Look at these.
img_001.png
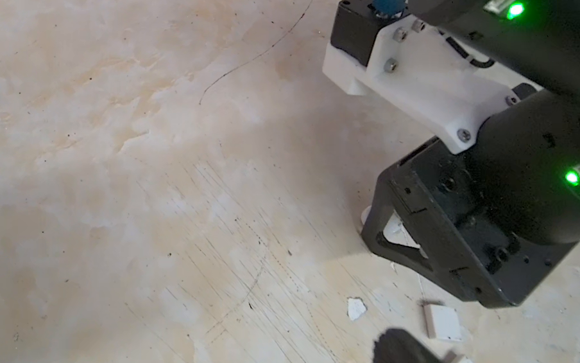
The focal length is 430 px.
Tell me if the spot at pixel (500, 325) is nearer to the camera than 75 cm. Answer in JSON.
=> {"value": true}
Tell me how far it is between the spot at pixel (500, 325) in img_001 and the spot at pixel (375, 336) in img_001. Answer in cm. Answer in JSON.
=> {"value_cm": 8.3}
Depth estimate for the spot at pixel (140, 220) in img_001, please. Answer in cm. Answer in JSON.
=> {"value_cm": 26.0}
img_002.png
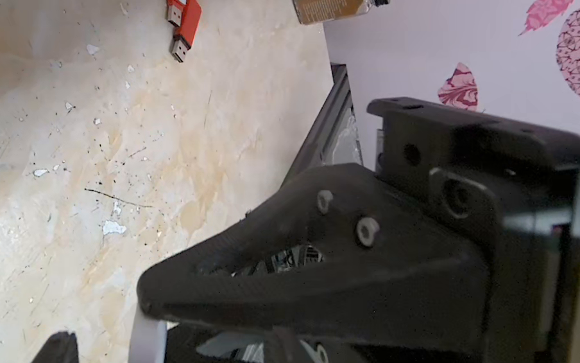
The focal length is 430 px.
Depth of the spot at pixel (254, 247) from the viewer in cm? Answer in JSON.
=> {"value_cm": 13.5}
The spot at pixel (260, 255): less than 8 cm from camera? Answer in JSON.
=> {"value": false}
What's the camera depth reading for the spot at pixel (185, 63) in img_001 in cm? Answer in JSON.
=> {"value_cm": 31.7}
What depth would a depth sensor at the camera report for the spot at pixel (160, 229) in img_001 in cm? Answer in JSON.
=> {"value_cm": 26.3}
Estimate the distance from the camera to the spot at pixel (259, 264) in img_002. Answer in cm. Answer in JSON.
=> {"value_cm": 13.8}
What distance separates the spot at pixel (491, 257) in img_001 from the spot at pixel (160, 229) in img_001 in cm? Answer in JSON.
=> {"value_cm": 16.5}
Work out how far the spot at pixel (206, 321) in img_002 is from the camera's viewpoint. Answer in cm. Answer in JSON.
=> {"value_cm": 11.0}
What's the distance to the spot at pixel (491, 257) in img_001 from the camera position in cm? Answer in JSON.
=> {"value_cm": 21.8}
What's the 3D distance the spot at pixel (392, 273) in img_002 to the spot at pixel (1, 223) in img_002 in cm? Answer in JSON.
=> {"value_cm": 17.3}
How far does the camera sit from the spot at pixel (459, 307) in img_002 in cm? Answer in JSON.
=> {"value_cm": 11.5}
